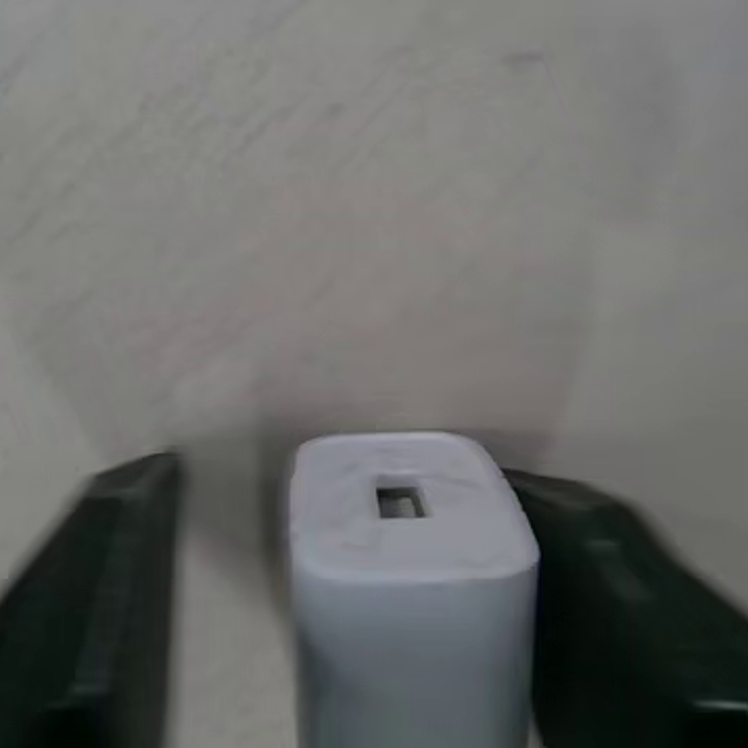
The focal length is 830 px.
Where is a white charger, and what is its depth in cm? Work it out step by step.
Pixel: (412, 602)
Edge pixels: (295, 659), (531, 659)
Size in pixels = 531 − 295 = 236 px
Real size ≈ 2.3 cm
Distance from the camera = focal length × real size ÷ size in pixels = 830 × 2.3 ÷ 236 = 8.1 cm
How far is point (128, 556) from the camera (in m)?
0.077
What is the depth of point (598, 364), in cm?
10.1
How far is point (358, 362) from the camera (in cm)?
10.3
